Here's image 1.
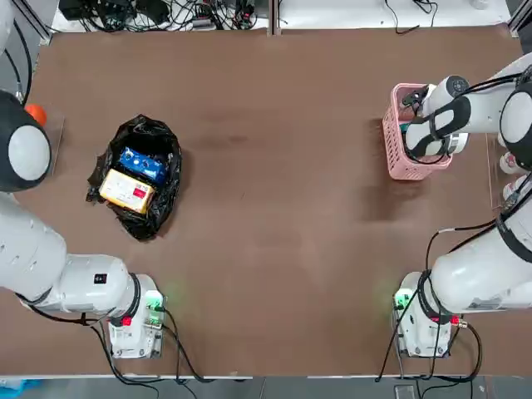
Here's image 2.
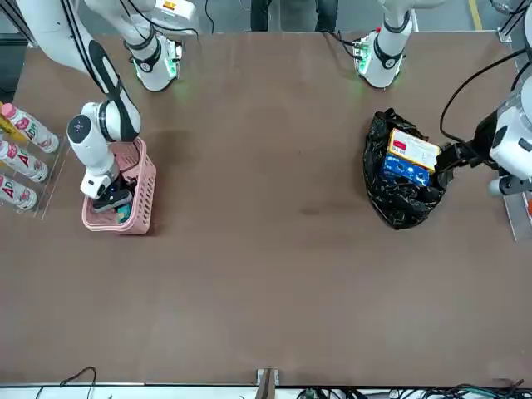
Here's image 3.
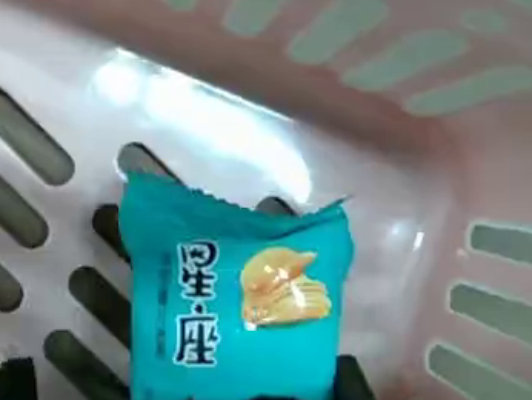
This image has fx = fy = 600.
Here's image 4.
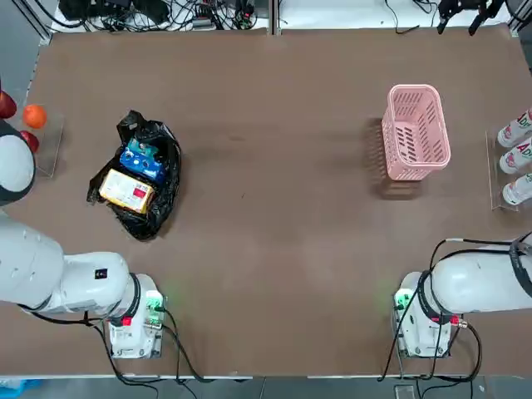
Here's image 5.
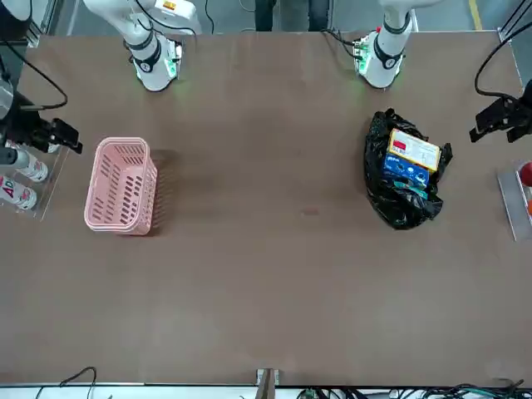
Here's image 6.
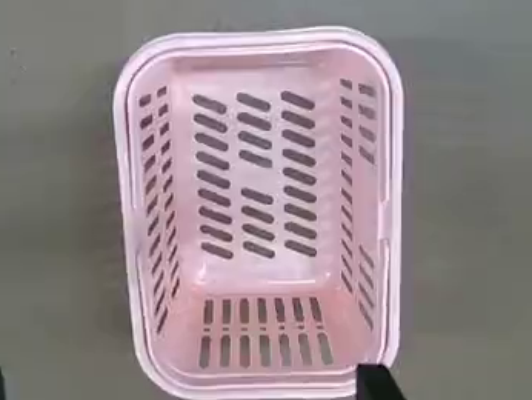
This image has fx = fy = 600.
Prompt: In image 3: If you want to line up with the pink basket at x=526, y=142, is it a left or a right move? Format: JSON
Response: {"value": "right"}

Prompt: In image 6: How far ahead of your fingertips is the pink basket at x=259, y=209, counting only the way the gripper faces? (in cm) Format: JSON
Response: {"value_cm": 42.2}

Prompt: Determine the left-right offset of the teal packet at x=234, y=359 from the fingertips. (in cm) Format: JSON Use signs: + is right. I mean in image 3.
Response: {"right_cm": 1.2}

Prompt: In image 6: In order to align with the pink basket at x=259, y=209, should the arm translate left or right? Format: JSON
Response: {"value": "right"}

